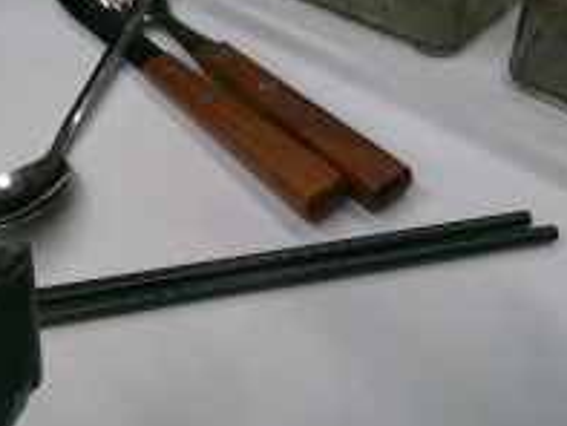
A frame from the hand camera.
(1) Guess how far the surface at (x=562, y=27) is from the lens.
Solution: 7.4 in
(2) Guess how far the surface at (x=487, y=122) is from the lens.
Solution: 8.0 in
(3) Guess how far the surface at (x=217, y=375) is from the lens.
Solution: 6.0 in
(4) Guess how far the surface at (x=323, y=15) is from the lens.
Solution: 10.1 in
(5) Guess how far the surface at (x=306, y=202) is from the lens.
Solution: 6.9 in
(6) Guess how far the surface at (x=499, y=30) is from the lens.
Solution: 9.3 in
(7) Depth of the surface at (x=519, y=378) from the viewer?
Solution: 5.7 in
